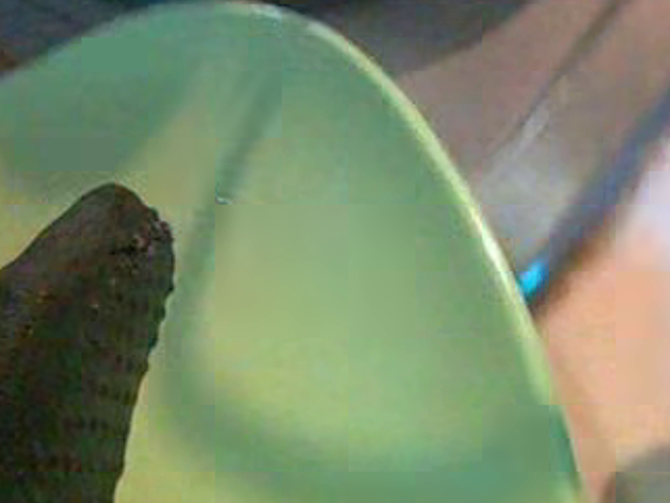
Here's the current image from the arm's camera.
Q: How far off is the spot at pixel (17, 472) from whoever took this picture?
A: 6.8 centimeters.
Q: I want to know how far the spot at pixel (641, 360) is from the camera.
A: 13.9 centimeters.
Q: Am I right that the spot at pixel (5, 412) is closer to the camera than the spot at pixel (253, 218), or not? Write 1 for yes and 0 for no.
A: 1
Q: More than 7 centimeters between the camera and the spot at pixel (583, 295)? Write 1 for yes and 0 for no.
A: 1
Q: So how far away from us is the spot at pixel (180, 94) in this picture?
A: 15.7 centimeters.
Q: Estimate the true distance between the spot at pixel (180, 94) and the spot at pixel (650, 178).
A: 8.8 centimeters.
